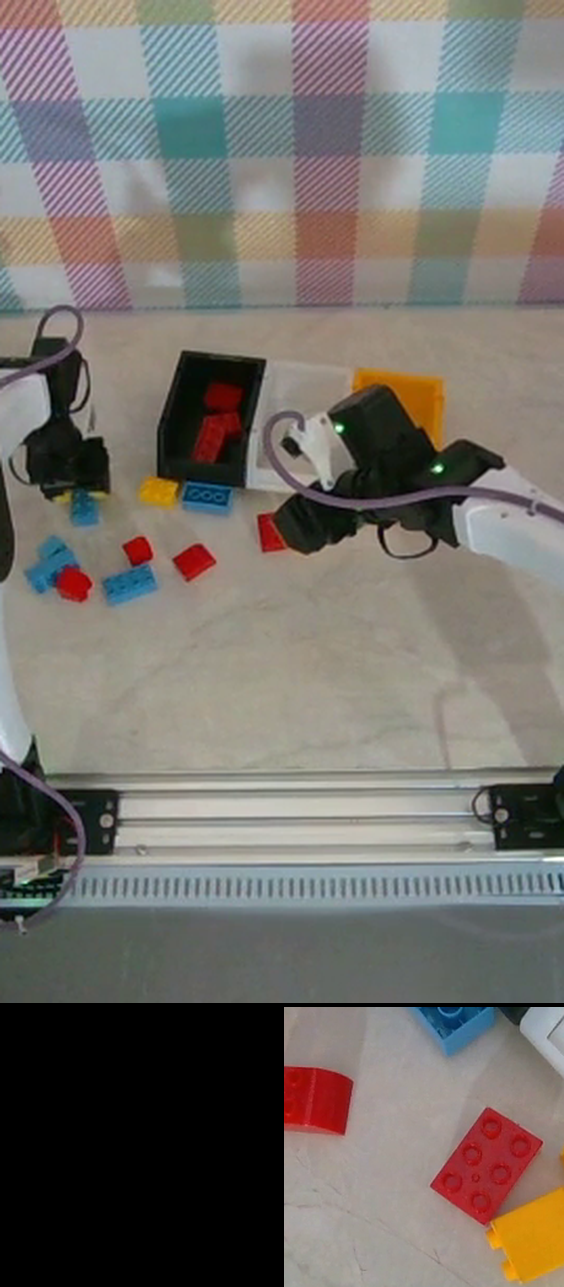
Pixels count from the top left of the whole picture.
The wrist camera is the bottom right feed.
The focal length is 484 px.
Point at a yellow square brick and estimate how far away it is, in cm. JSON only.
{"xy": [543, 1234], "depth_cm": 21.7}
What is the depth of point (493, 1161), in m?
0.23
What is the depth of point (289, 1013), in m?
0.29
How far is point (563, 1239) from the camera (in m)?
0.21
